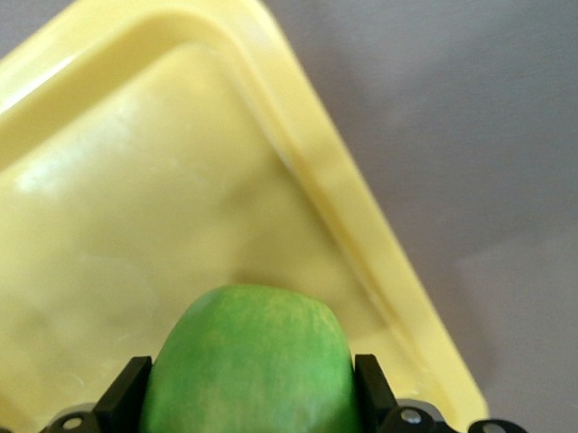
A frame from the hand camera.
front-most of the spot at (271, 109), the spot at (73, 287): The spot at (271, 109).
distance camera to the spot at (324, 293): 8 inches.
Euclidean the spot at (456, 30)–the spot at (44, 157): 7 inches.
camera-to-spot at (446, 129) distance: 7 inches.
